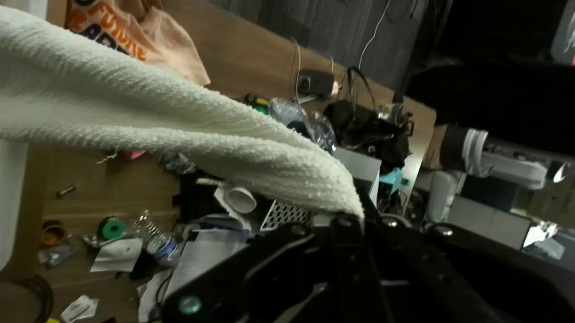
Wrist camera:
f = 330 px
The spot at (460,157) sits 296 centimeters from the camera.
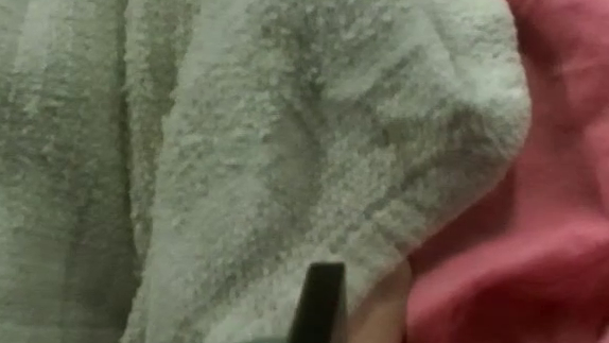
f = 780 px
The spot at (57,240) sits 20 centimeters from the camera.
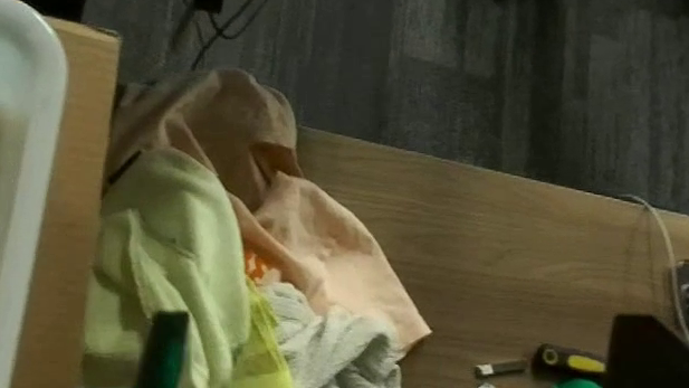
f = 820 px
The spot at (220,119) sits 76 centimeters from the camera.
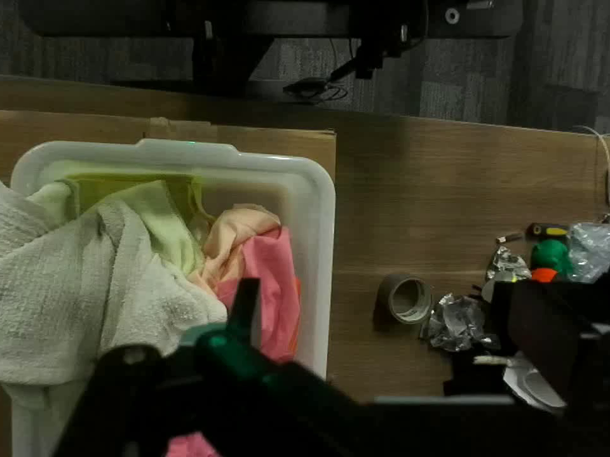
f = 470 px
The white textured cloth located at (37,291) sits 35 centimeters from the camera.
